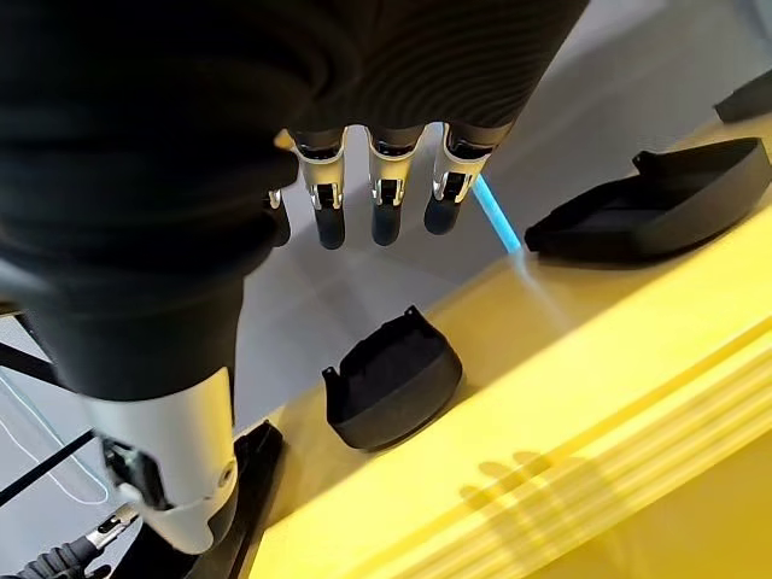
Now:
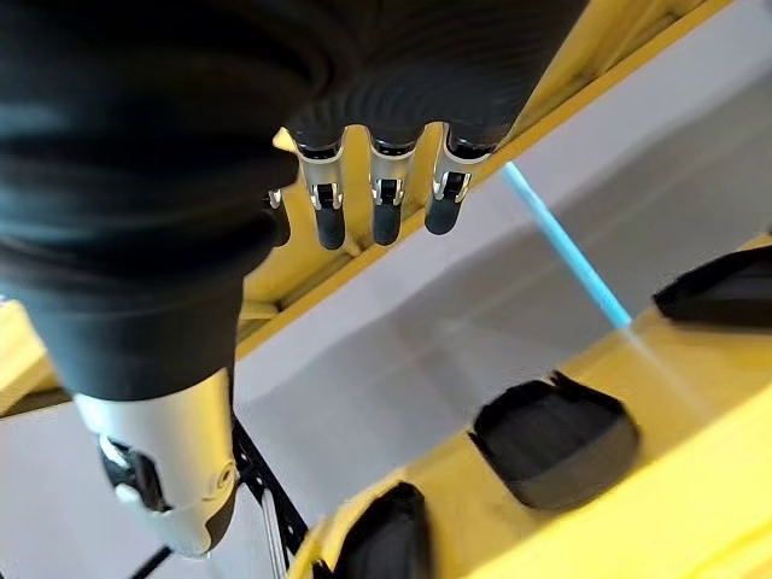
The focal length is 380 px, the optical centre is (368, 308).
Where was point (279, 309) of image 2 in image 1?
hidden
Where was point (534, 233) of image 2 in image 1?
hidden
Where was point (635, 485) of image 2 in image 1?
[445, 423]
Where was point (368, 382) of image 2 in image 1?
[267, 318]
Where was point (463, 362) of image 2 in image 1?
[365, 296]
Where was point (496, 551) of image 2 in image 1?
[317, 490]
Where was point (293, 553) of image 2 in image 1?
hidden
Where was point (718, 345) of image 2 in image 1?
[566, 280]
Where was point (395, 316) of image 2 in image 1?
[294, 247]
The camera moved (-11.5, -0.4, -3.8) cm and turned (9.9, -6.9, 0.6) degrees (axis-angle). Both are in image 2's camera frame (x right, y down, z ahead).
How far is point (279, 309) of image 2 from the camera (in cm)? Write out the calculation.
In image 1: hidden, so can't triangulate
Depth ≈ 66.5 cm
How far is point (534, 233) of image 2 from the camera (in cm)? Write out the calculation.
In image 1: hidden, so can't triangulate
Depth ≈ 79.9 cm
